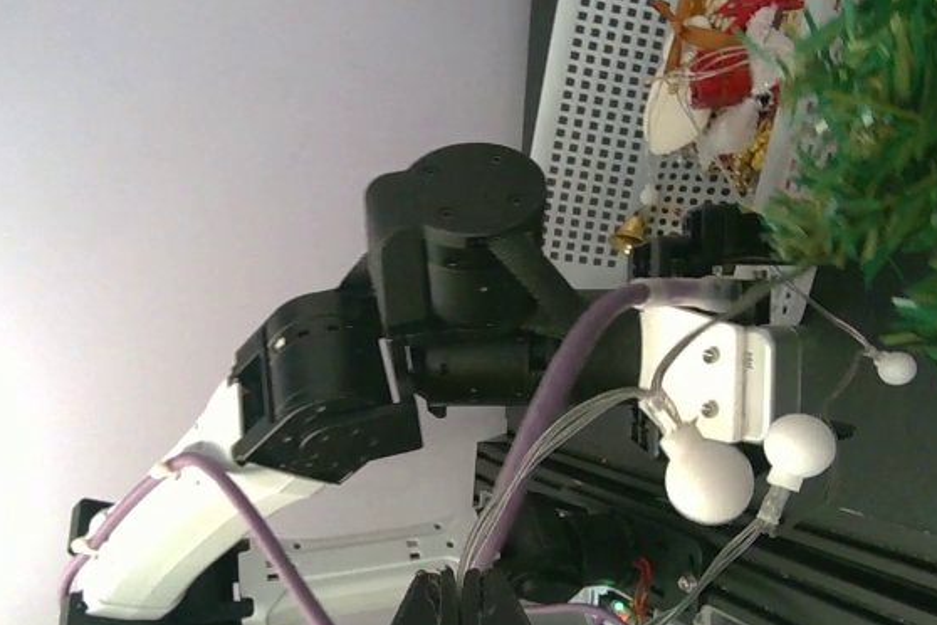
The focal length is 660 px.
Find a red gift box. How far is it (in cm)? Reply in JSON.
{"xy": [721, 74], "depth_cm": 47.7}
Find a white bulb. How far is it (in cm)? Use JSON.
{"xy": [800, 444], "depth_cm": 22.8}
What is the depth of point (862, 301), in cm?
40.7
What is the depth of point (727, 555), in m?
0.484
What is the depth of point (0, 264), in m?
0.666
